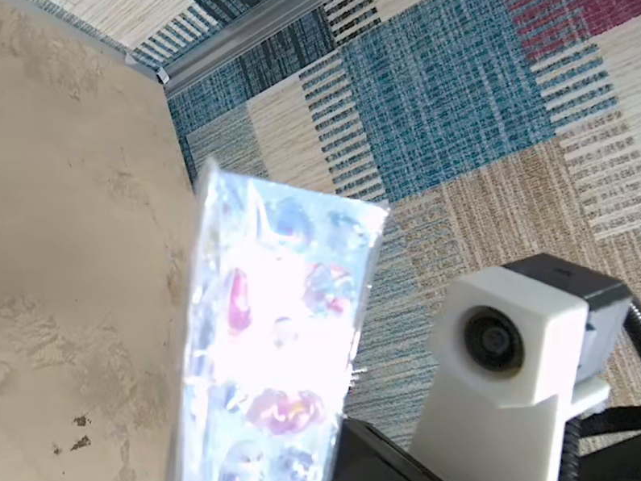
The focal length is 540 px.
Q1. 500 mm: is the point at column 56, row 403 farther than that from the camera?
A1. No

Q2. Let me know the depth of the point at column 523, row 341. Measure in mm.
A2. It's roughly 165 mm from the lens.

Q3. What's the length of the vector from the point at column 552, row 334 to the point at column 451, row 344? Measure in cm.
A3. That's roughly 2.7 cm.

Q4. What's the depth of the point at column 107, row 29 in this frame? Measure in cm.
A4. The depth is 69.0 cm.

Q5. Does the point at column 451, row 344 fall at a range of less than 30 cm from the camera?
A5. Yes

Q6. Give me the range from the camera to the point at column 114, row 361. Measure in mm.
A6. Close to 476 mm.

